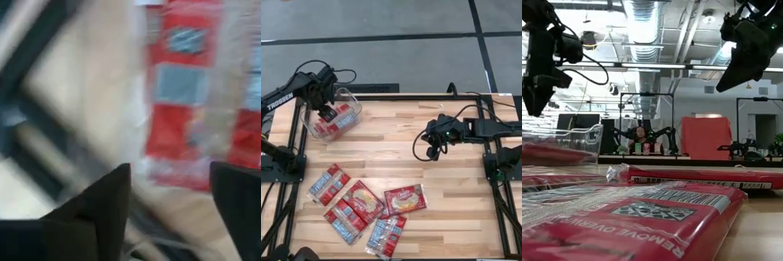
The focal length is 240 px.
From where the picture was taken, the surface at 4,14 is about 0.251m away.
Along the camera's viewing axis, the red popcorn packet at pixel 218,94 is 0.215m out.
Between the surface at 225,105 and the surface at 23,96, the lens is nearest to the surface at 225,105.
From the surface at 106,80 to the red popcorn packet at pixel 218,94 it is 0.112m.
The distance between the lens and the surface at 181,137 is 0.233m.
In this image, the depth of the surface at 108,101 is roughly 0.248m.
